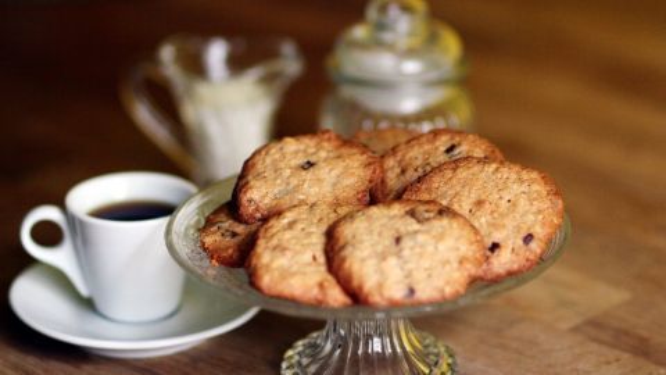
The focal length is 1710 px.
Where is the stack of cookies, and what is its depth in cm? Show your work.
Location: (383, 218)
Endpoints: (200, 232), (561, 210)
Apparent size = √((561 - 200)² + (232 - 210)²) = 362 px
Real size ≈ 17.3 cm
Depth = focal length · real size / apparent size = 1710 · 17.3 / 362 = 81.7 cm
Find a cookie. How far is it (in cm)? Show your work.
Location: (498, 209)
Endpoints: (433, 170), (551, 239)
Apparent size = √((551 - 433)² + (239 - 170)²) = 137 px
Real size ≈ 6.6 cm
Depth = focal length · real size / apparent size = 1710 · 6.6 / 137 = 82.4 cm
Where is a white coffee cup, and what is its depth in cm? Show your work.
Location: (115, 245)
Endpoints: (70, 190), (171, 311)
Apparent size = √((171 - 70)² + (311 - 190)²) = 158 px
Real size ≈ 8.7 cm
Depth = focal length · real size / apparent size = 1710 · 8.7 / 158 = 94.2 cm
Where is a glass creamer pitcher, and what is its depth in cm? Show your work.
Location: (212, 99)
Endpoints: (143, 131), (300, 57)
Apparent size = √((300 - 143)² + (131 - 57)²) = 174 px
Real size ≈ 12.0 cm
Depth = focal length · real size / apparent size = 1710 · 12.0 / 174 = 117.9 cm
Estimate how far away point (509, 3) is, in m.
1.591
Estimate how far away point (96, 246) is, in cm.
92.9
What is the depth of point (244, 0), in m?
1.593
